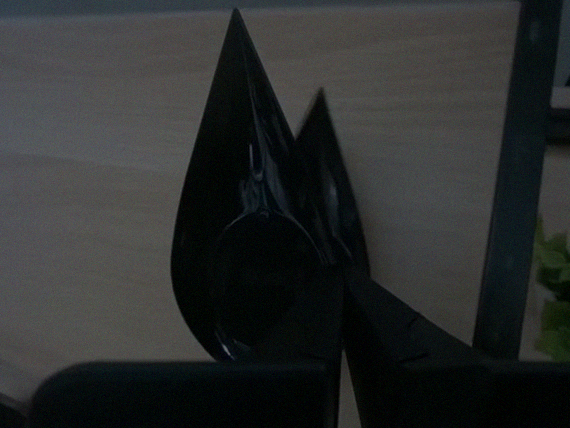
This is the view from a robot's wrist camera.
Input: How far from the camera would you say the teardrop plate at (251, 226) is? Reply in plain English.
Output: The teardrop plate at (251, 226) lies at roughly 4.8 inches from the camera.
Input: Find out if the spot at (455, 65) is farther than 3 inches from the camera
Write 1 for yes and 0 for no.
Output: 1
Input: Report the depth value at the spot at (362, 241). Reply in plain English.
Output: From where the picture was taken, the spot at (362, 241) is about 5.6 inches away.
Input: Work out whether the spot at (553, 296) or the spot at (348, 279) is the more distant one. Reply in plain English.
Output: Measured from the camera, the farther of the spot at (553, 296) and the spot at (348, 279) is the spot at (553, 296).
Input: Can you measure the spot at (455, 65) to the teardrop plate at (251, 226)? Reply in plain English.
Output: Measured point to point, the spot at (455, 65) and the teardrop plate at (251, 226) are 4.0 inches apart.
